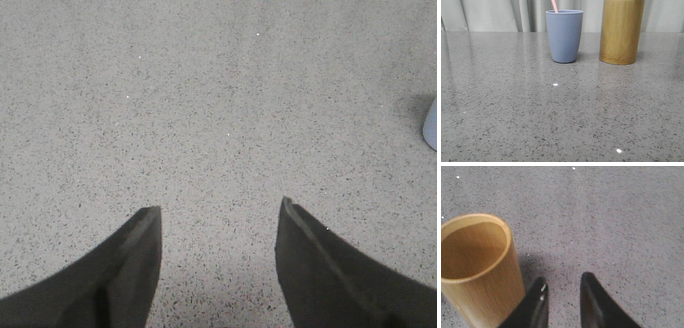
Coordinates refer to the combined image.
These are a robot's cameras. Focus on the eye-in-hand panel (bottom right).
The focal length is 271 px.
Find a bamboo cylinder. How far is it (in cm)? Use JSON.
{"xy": [475, 266], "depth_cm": 31.5}
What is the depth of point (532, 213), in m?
0.456
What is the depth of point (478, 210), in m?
0.461
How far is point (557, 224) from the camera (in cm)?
43.8
